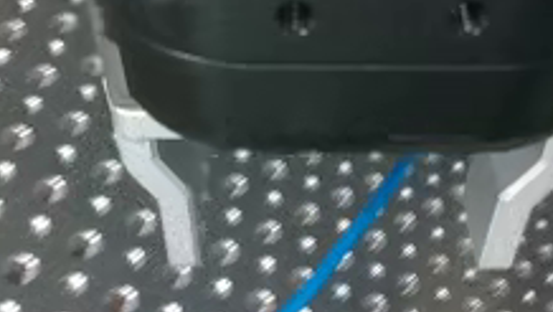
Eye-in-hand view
**Could you estimate how far the spot at (495, 19) is from the camera?**
79 mm.

**depth from camera for the spot at (389, 102)**
88 mm.

**Tell me how far into the scene the spot at (389, 74) sits, measured from the camera.**
84 mm.

**How far off is the spot at (483, 277) from whoever took this picture?**
289 mm.

**nearer the camera? the spot at (57, 49) or the spot at (120, 285)**
The spot at (120, 285).

**What's the depth of the spot at (353, 110) in this frame?**
88 mm.

**The spot at (483, 277) to the spot at (495, 19), how far?**
225 mm.

**How far apart, point to point, are the spot at (389, 74) and the spot at (120, 285)?**
151 mm.

